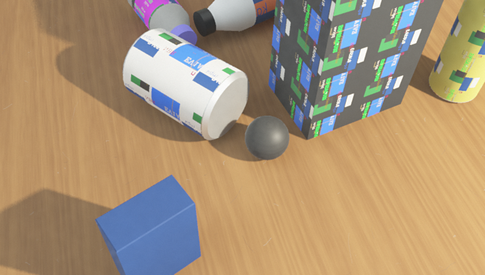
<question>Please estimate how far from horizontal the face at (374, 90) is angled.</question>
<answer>90°</answer>
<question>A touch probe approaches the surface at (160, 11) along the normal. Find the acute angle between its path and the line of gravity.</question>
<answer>25°</answer>
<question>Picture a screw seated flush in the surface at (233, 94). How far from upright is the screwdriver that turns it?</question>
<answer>90°</answer>
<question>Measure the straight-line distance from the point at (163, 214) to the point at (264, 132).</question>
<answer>6 inches</answer>
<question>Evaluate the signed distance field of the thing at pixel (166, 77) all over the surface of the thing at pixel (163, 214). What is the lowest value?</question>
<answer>3 inches</answer>
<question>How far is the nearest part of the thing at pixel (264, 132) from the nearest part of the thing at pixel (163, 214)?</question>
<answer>4 inches</answer>
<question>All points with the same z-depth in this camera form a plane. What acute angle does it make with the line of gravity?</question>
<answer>52°</answer>
